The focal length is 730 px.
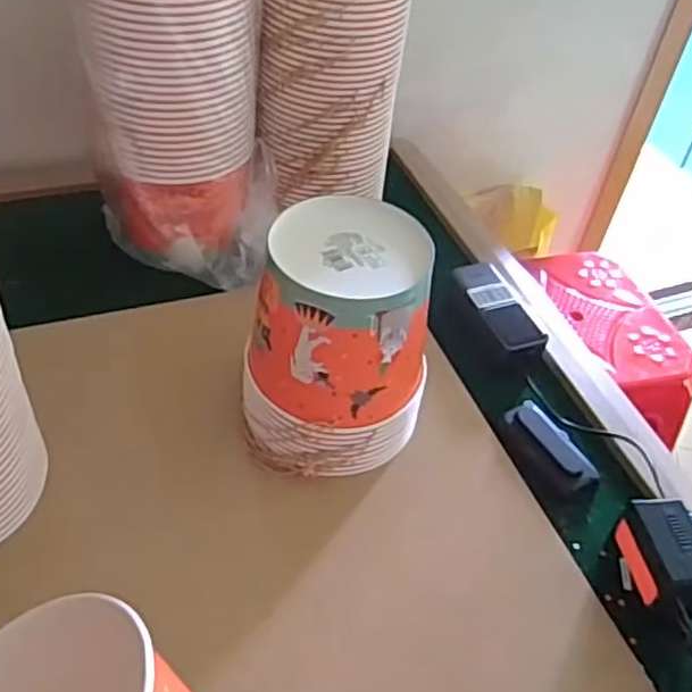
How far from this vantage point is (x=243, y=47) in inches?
27.35

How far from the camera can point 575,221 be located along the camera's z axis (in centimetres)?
147.8

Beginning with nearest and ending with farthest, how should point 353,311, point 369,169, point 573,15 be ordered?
point 353,311 → point 369,169 → point 573,15

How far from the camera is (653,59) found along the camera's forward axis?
4.206 feet

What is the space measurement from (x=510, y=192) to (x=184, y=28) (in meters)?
0.86

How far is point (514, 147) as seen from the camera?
1.41 metres

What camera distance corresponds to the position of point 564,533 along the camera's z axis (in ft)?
2.12

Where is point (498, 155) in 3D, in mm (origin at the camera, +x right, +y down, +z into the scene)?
(295, -373, 1422)

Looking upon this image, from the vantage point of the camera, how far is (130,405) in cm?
88.6

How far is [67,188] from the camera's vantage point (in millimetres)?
841

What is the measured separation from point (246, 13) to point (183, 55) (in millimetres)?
82

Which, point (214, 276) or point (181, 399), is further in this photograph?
point (181, 399)

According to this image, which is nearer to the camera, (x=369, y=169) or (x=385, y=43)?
(x=385, y=43)

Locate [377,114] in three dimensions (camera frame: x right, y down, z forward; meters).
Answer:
(0.035, -0.260, 0.815)

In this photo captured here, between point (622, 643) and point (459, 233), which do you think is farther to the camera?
point (459, 233)

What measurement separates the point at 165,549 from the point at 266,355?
404 mm

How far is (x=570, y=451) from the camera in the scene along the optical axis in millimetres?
682

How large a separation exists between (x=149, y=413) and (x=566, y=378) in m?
0.49

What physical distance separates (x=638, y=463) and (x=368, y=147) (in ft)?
1.47

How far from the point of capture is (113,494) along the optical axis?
88.5cm

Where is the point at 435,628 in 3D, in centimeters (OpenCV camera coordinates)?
(7.0, 22.3, 57.9)

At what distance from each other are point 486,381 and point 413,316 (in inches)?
8.04

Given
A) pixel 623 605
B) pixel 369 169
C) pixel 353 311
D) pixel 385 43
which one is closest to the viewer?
pixel 353 311
